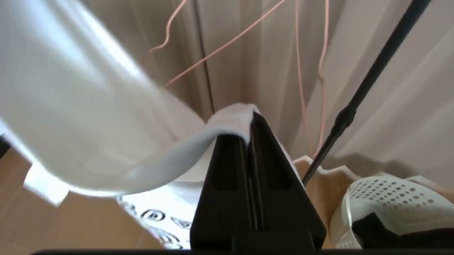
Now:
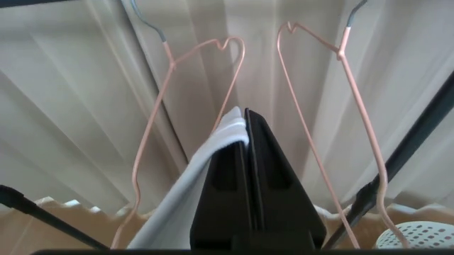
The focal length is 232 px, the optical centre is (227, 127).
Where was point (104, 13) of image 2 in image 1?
out of view
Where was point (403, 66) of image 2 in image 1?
[420, 26]
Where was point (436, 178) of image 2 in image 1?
[426, 150]
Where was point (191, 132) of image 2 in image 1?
[219, 57]
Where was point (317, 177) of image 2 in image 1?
[319, 127]
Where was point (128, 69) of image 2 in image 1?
out of view
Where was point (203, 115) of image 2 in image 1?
[234, 42]
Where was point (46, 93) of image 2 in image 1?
out of view
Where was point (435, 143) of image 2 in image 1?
[432, 112]
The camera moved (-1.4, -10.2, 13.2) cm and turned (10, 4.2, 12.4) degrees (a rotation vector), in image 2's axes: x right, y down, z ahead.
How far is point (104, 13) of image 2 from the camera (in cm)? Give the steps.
Same point in image 1: out of view, so can't triangulate
Depth by eye ~ 45.3 cm
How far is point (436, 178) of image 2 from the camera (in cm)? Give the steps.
Same point in image 1: (426, 150)
Lens distortion: small
Corrected for the turn = (426, 150) rotated by (-10, -4.2, -12.4) degrees = (406, 149)
Parallax in x = 406 - 436 = -30 px
Pixels from centre = 406 - 227 = 179 px
Depth = (focal length * move right - pixels from centre * move ahead) / parallax = (232 * (-1.4) - 179 * 13.2) / (-30) = (-324.8 - 2362.8) / (-30) = -2687.6 / (-30) = 89.6 cm
